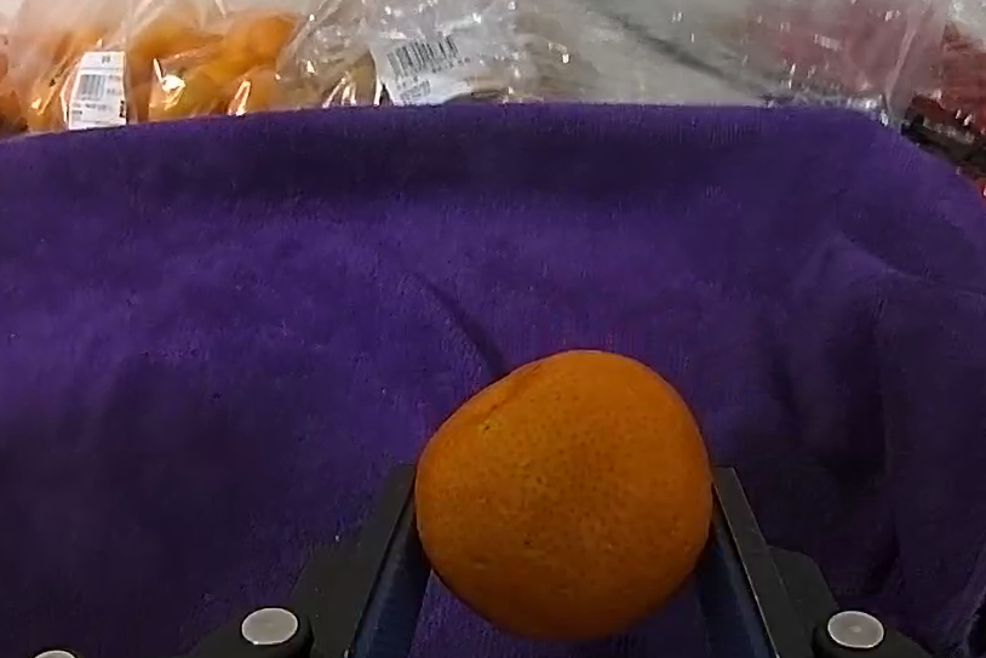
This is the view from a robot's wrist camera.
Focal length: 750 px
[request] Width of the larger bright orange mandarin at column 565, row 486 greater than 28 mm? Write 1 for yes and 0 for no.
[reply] 1
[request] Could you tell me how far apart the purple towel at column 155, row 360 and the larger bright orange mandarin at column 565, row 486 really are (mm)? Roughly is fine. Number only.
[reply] 151
